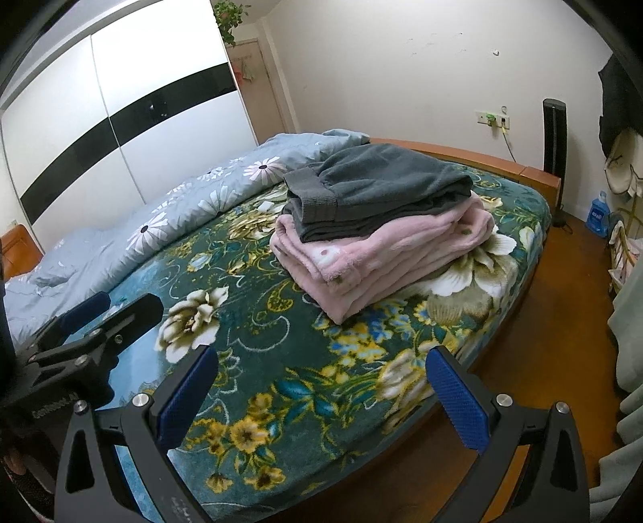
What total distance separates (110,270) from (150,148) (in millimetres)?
1337

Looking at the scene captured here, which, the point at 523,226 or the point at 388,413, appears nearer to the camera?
the point at 388,413

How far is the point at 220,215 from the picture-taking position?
0.705 m

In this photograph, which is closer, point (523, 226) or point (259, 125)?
point (523, 226)

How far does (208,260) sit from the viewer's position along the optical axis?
0.507 meters

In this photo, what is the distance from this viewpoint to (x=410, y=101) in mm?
1559

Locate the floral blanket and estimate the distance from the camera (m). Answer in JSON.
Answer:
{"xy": [281, 362], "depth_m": 0.270}

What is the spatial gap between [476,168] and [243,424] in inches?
29.06

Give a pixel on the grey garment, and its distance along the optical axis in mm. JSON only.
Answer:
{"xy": [378, 181], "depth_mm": 290}

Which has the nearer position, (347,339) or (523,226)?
(347,339)

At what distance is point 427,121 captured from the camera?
155.4 cm

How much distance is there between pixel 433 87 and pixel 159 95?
205.0 cm

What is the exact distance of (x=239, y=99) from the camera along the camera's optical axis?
1534mm

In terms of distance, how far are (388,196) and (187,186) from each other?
1.168 meters

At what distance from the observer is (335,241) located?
276 millimetres

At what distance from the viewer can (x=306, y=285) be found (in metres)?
0.306

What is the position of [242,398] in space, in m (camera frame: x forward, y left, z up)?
(0.244, 0.087, -0.138)

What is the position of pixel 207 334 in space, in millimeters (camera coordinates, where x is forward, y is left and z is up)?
(331, 167, -86)

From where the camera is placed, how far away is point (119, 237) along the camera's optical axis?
748 millimetres

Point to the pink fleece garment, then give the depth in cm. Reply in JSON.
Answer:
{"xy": [382, 254], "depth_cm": 25.7}
